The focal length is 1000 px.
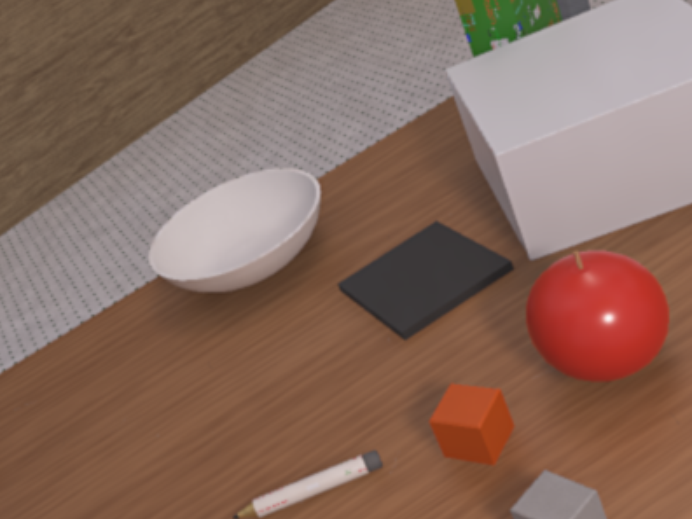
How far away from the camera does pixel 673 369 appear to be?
0.560m

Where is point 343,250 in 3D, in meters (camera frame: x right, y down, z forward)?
(-0.003, -0.007, 0.771)

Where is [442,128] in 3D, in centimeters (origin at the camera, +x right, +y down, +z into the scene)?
(8.1, -11.1, 87.4)

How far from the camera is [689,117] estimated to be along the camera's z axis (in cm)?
63.9

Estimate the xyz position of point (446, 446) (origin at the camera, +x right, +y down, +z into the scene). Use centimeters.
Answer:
(5.2, 10.0, 55.3)

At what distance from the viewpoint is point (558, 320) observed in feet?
1.764

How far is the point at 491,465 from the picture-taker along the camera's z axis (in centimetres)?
54.6

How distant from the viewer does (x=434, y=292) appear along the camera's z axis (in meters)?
0.675

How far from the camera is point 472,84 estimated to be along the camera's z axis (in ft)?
2.384

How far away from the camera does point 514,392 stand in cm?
58.5

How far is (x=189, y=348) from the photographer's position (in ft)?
2.412

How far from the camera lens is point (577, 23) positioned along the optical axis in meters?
0.745
